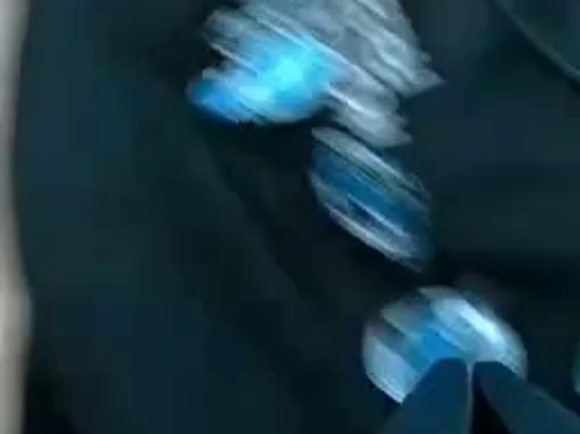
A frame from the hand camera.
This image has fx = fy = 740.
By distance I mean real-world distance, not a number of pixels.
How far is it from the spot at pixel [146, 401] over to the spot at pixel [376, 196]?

77 millimetres

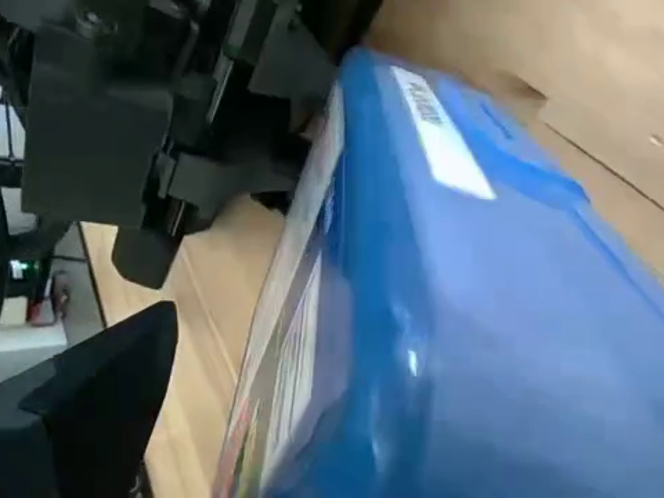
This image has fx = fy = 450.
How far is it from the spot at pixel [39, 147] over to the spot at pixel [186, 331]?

264 millimetres

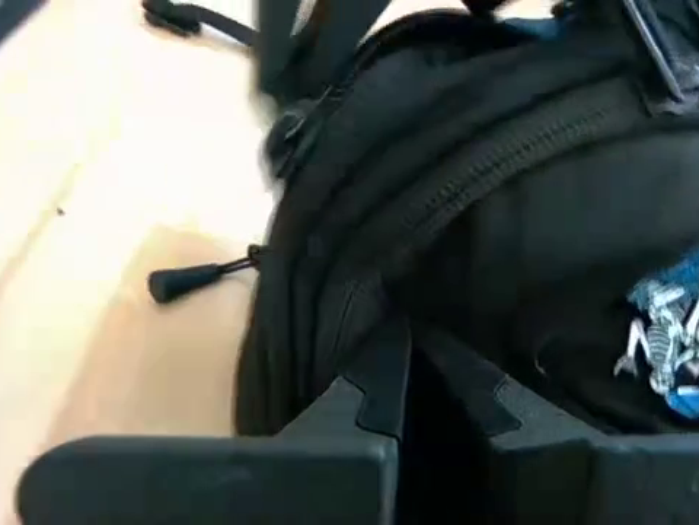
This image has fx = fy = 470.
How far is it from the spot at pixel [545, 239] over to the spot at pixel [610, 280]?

19 millimetres

